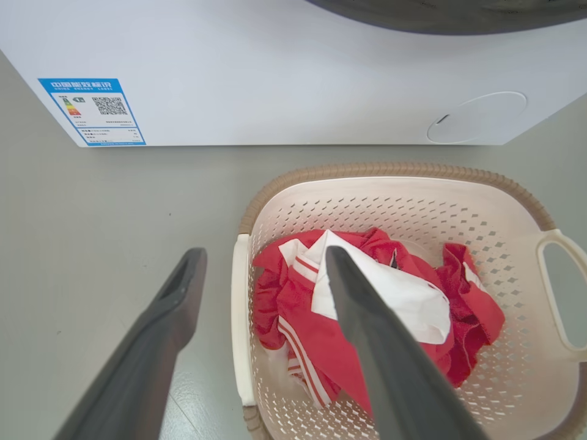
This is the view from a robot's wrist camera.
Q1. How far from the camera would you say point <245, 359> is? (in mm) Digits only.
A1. 197

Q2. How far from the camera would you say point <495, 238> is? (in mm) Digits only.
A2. 332

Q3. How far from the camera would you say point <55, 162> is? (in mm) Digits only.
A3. 345

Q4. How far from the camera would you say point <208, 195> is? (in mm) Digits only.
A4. 374

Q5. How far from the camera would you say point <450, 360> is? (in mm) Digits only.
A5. 314

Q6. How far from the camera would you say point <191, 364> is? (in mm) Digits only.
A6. 317

